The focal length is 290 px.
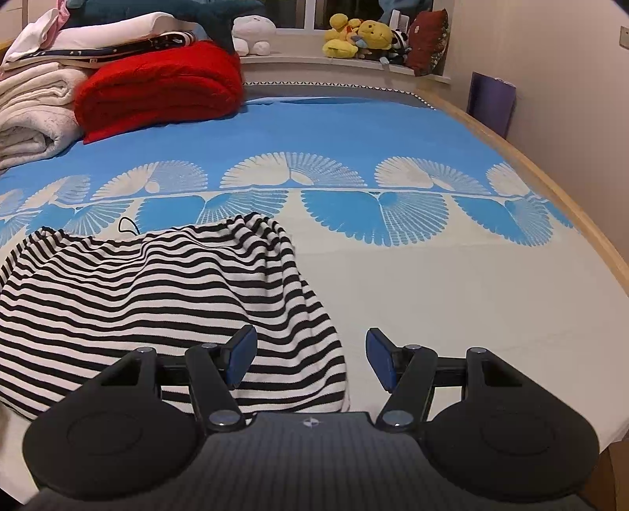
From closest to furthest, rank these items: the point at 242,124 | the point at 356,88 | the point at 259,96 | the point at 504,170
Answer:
1. the point at 504,170
2. the point at 242,124
3. the point at 259,96
4. the point at 356,88

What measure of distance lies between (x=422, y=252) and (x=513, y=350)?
0.196 m

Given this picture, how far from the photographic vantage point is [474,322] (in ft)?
1.071

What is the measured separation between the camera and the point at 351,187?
543 mm

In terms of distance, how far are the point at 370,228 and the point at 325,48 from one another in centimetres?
118.9

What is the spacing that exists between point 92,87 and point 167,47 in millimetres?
287

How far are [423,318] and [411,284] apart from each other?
0.179 feet

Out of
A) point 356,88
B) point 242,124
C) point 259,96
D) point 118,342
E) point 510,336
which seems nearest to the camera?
point 118,342

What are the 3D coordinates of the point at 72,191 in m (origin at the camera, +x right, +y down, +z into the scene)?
(-0.595, -0.182, 0.538)

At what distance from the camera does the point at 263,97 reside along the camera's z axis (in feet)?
3.295

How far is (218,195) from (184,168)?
170mm

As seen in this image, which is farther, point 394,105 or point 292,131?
point 394,105

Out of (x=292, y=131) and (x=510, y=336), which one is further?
(x=292, y=131)

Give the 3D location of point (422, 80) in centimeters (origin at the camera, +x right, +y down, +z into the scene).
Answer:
(56.1, -93.2, 120.8)

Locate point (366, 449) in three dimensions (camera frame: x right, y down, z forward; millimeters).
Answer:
(11, 35, 48)

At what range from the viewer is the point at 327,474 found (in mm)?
42

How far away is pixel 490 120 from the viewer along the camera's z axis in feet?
3.377

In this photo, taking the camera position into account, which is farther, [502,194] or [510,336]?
[502,194]

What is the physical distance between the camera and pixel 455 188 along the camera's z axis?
1.865 ft

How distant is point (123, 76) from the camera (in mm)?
631

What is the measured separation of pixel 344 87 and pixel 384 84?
0.729ft

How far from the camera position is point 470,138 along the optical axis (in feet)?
2.683

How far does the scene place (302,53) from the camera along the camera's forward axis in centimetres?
119.8
